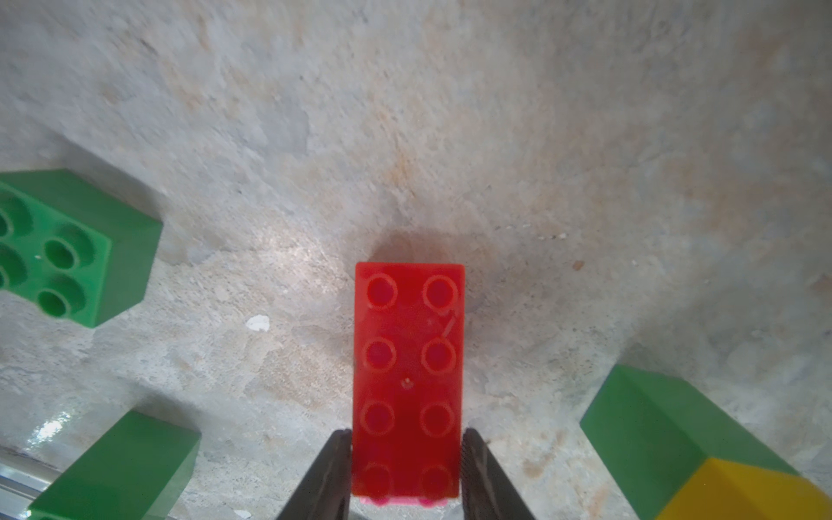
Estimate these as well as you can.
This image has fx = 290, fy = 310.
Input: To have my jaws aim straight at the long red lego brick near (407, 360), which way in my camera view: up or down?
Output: Up, as the camera sees it.
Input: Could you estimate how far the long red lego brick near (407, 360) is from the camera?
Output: Maybe 3.3 in.
